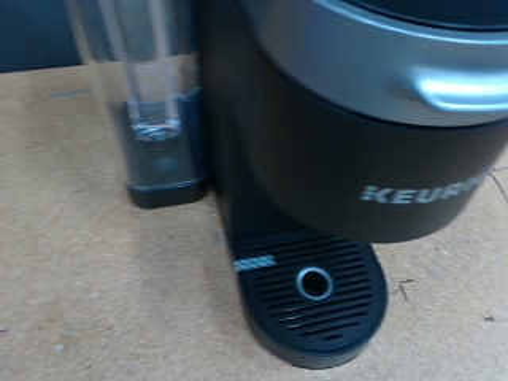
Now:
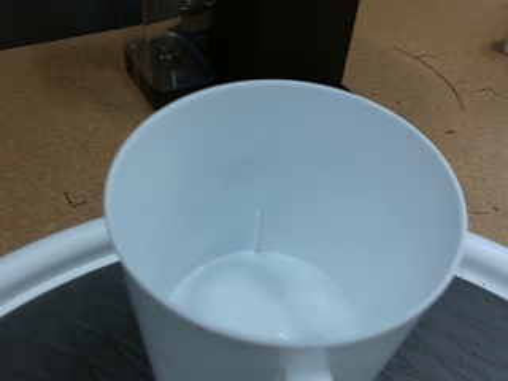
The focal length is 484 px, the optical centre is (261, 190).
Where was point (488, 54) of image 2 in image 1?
out of view
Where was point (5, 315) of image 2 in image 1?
out of view
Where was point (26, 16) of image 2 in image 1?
[27, 40]
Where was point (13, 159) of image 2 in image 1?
out of view
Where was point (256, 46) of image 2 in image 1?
[230, 193]
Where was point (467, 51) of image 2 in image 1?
out of view
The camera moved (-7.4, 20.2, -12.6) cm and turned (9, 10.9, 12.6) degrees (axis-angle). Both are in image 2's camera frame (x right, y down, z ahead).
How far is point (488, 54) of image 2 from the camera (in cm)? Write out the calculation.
Match in image 1: out of view, so can't triangulate
Depth by eye: about 68.2 cm
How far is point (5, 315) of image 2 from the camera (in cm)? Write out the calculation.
Match in image 1: out of view, so can't triangulate
Depth by eye: about 15.5 cm
